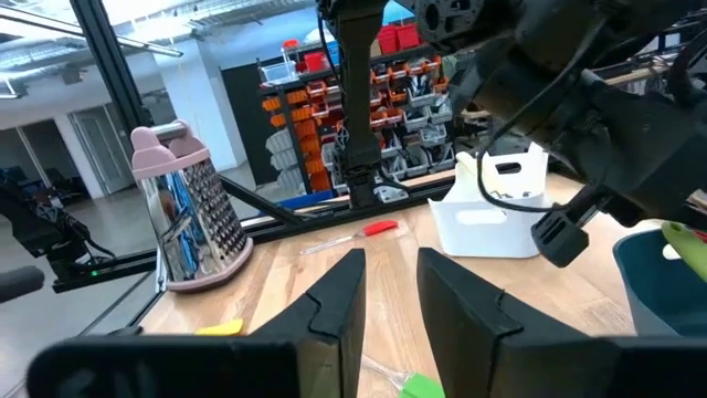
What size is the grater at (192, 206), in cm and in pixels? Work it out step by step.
Actual span ≈ 25.9 cm
Endpoints: (168, 124), (216, 285)
Span in the image = sqrt((216 - 168)^2 + (285 - 124)^2) = 168 px
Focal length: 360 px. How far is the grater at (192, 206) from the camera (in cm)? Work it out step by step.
Distance = focal length * actual span / span in the image = 360 * 25.9 / 168 = 55.5 cm
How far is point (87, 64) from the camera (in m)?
4.506
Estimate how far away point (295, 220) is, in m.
0.691
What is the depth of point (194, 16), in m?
4.538
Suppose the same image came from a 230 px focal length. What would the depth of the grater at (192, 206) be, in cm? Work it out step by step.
Distance = focal length * actual span / span in the image = 230 * 25.9 / 168 = 35.5 cm
